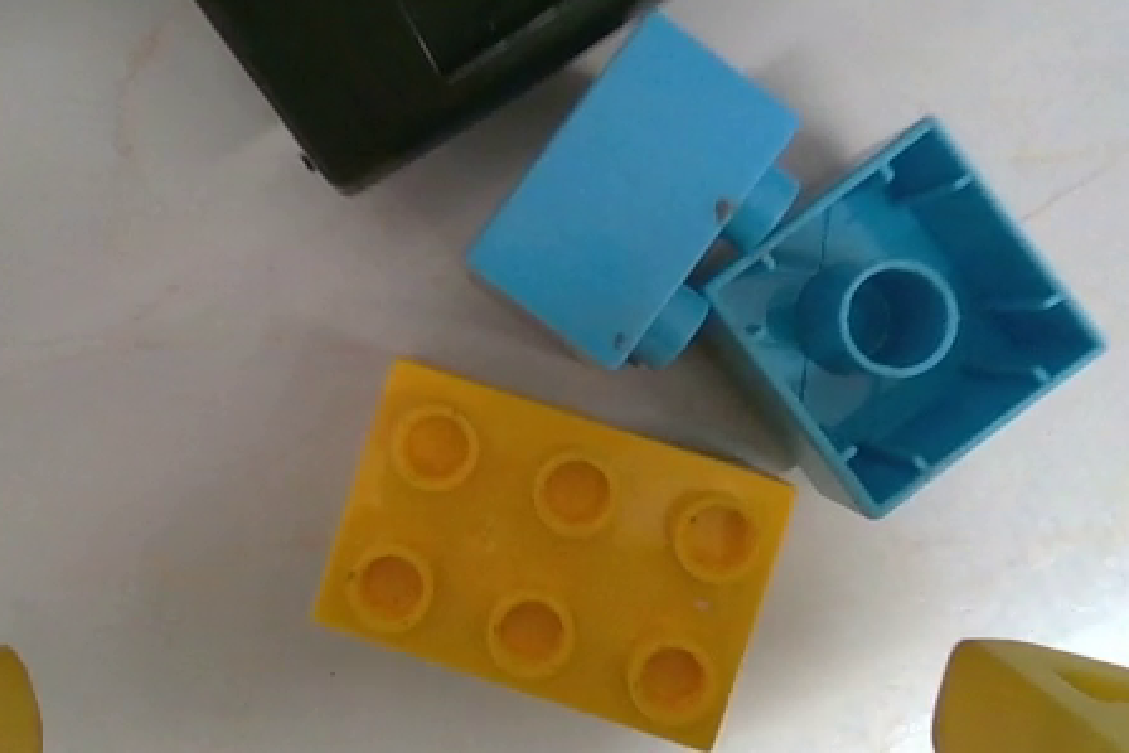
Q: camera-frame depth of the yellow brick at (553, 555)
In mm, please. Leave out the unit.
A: 110
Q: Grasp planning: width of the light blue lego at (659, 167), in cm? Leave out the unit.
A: 1.8
